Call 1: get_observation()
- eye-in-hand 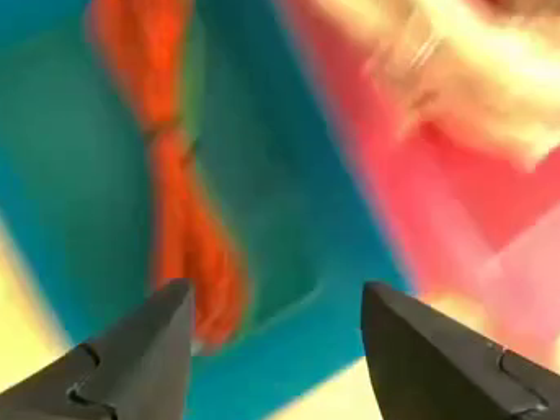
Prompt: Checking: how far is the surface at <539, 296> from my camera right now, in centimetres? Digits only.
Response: 31.8

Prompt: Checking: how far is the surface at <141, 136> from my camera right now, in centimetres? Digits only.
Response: 23.9

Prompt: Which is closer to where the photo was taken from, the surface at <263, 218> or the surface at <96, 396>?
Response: surface at <96, 396>

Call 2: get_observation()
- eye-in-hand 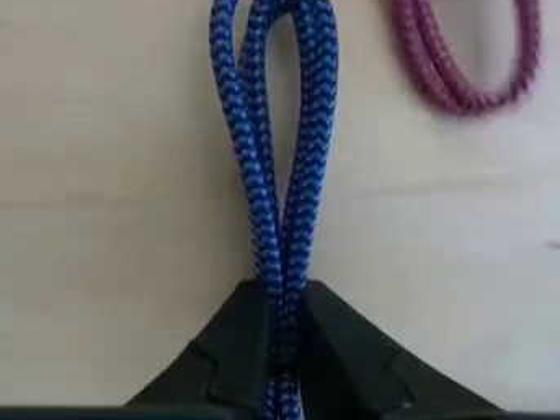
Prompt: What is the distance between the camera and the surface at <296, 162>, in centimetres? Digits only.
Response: 10.3

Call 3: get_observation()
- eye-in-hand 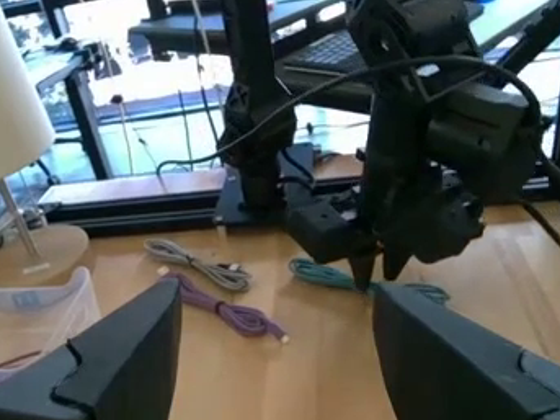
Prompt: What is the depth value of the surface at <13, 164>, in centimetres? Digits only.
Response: 52.7

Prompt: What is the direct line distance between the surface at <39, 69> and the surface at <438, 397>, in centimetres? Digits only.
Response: 208.8

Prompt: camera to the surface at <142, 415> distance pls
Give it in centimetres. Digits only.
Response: 7.6

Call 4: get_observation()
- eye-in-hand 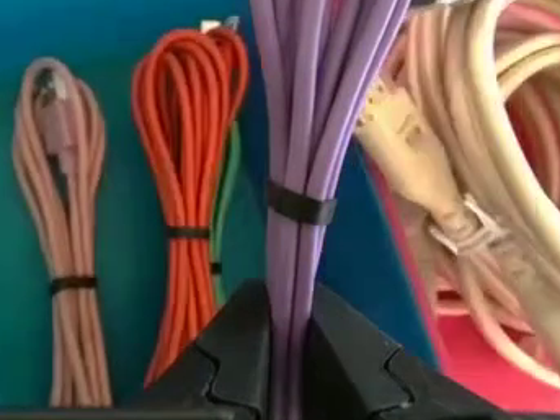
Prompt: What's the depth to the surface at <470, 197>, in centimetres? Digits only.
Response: 15.5

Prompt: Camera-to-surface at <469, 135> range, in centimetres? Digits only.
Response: 14.7

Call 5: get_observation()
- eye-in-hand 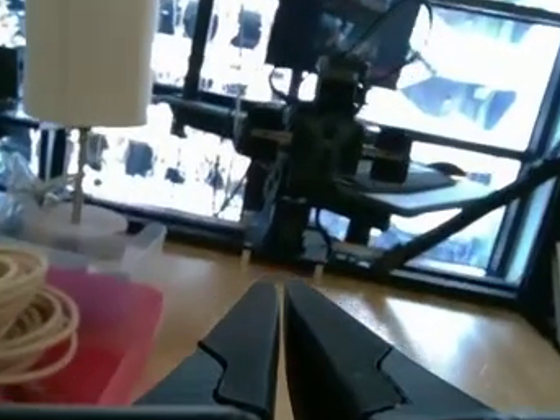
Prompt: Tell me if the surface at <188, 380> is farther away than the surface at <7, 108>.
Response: No.

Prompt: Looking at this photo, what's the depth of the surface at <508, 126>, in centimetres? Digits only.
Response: 358.4

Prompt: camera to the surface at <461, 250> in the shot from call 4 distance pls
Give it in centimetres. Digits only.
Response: 16.3

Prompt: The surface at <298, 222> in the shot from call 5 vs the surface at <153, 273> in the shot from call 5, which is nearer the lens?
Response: surface at <153, 273> in the shot from call 5

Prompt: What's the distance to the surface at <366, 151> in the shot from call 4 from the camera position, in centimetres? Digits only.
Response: 15.5

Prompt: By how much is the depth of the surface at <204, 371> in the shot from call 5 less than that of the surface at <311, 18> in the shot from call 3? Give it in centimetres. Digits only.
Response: 103.1

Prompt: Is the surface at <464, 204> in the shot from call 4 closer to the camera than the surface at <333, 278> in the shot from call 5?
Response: Yes.

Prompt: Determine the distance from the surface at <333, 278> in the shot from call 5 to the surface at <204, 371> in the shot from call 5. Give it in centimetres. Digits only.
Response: 71.3

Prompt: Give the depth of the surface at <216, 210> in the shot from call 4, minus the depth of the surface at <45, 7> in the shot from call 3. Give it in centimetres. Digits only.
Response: -297.3

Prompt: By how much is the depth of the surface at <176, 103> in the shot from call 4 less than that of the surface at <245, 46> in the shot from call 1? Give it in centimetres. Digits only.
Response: 5.3

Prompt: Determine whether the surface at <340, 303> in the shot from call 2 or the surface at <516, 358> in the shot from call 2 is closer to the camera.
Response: surface at <340, 303> in the shot from call 2

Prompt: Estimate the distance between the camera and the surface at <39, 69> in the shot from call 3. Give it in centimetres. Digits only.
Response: 187.6

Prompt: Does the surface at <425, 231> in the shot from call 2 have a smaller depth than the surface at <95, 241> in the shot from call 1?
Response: Yes.

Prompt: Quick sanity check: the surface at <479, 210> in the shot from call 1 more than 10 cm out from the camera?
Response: Yes.

